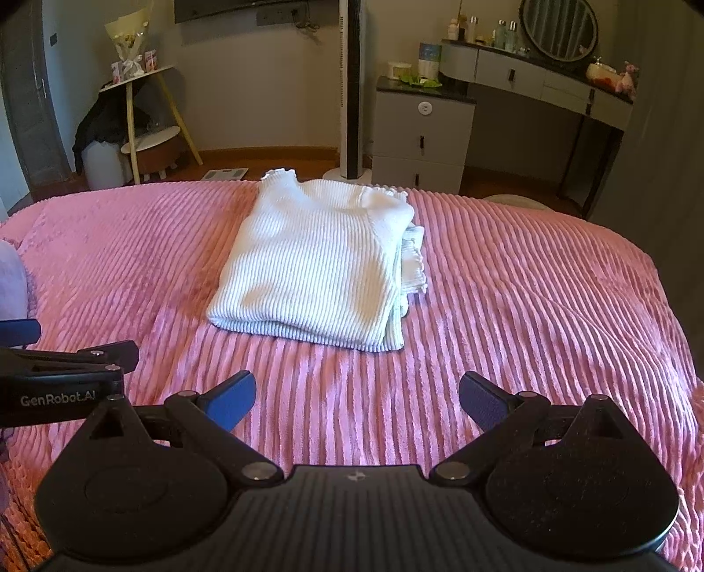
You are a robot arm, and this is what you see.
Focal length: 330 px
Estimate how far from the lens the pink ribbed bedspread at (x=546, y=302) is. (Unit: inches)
approximately 13.3 inches
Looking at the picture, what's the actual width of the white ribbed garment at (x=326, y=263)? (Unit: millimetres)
approximately 205 millimetres
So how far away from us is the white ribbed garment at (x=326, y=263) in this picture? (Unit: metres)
approximately 0.308 metres
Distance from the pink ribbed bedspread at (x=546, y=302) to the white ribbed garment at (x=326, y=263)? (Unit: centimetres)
approximately 25.2 centimetres
